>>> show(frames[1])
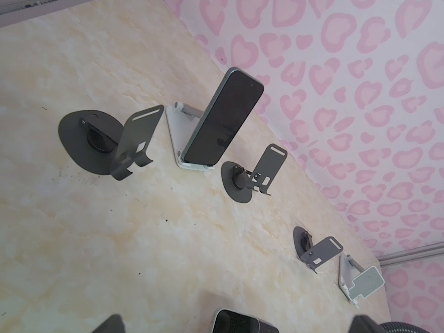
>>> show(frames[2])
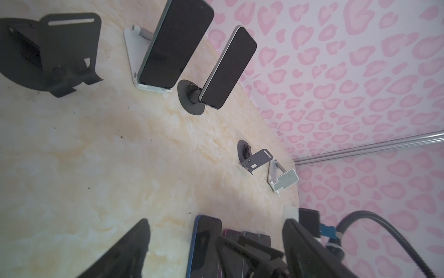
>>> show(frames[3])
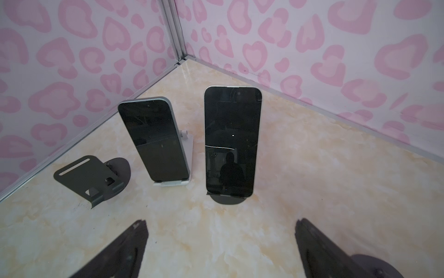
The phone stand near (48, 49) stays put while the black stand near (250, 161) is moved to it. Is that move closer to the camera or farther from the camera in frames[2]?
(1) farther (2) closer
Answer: (2)
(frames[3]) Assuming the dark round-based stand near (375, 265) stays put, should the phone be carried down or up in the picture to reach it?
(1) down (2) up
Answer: (1)
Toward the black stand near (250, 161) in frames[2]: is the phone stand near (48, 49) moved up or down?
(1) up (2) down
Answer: (2)
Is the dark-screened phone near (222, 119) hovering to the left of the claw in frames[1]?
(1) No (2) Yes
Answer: (2)
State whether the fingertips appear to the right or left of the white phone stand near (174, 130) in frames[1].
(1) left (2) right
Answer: (2)
